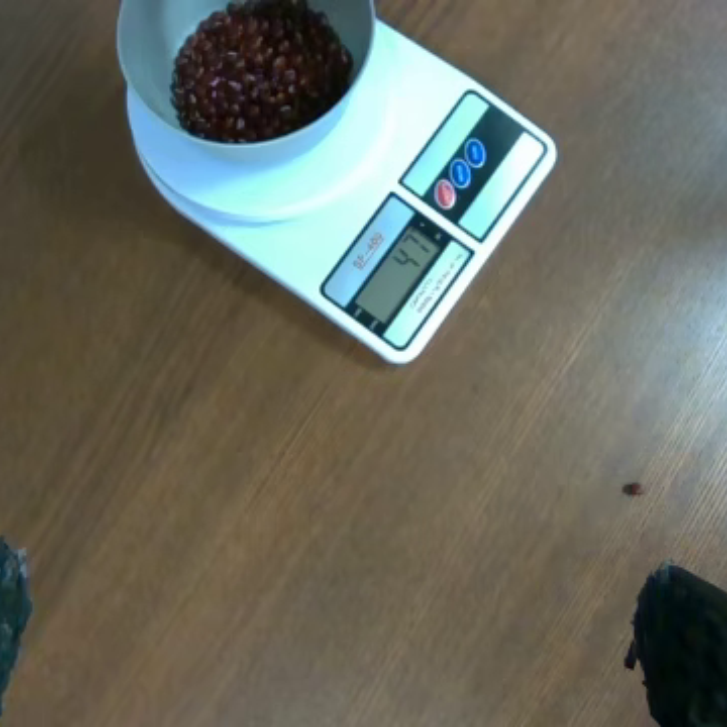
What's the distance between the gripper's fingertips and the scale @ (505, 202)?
~30.1 cm.
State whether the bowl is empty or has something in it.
It has something in it.
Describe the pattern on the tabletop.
It has a brown wood-grain pattern with darker streaks.
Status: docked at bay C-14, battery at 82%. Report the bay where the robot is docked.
Bay C-14.
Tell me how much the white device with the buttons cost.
I can't tell its price from the photo.
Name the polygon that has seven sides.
A polygon with seven sides is called a heptagon.
